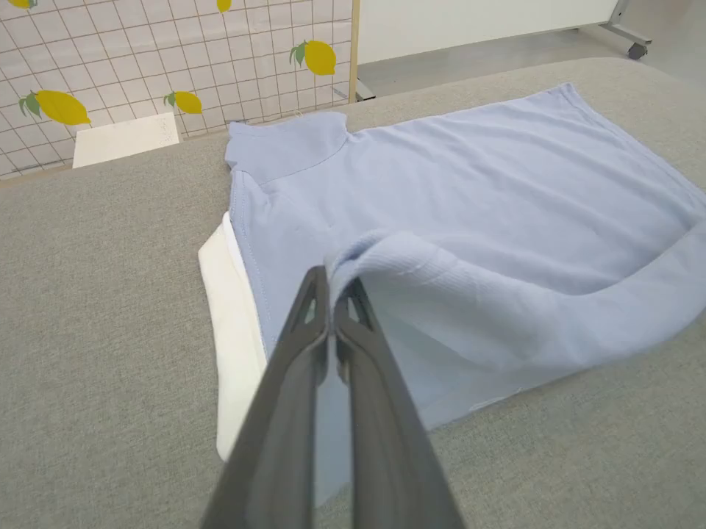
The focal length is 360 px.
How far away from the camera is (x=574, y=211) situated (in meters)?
0.341

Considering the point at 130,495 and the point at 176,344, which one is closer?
the point at 130,495

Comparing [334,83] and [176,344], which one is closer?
[176,344]

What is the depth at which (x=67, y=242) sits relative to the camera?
0.941 feet

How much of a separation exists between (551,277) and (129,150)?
800 millimetres

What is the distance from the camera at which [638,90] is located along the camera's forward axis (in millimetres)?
508

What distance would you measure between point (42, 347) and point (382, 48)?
1.182m

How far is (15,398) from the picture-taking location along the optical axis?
21.3 cm

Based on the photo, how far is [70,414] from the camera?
0.210 m

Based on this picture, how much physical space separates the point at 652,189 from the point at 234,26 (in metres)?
0.793

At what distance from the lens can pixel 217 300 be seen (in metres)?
0.259

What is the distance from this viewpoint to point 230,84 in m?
0.821

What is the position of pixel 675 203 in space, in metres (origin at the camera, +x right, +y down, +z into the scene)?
(0.307, -0.058, 0.358)

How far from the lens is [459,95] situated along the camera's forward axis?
46.9cm

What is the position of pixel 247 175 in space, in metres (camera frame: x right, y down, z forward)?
(-0.100, -0.085, 0.329)

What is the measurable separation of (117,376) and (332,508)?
16.0cm

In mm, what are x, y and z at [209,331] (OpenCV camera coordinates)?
(-102, 48, 247)

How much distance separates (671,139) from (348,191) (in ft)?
1.289

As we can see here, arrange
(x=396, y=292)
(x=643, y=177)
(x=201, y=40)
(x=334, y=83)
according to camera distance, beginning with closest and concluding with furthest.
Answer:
(x=396, y=292)
(x=643, y=177)
(x=201, y=40)
(x=334, y=83)

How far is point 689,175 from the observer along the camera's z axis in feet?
1.278

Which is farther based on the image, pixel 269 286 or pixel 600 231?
pixel 600 231

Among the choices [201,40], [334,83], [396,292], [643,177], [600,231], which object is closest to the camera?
[396,292]

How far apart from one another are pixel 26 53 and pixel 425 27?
1053 mm
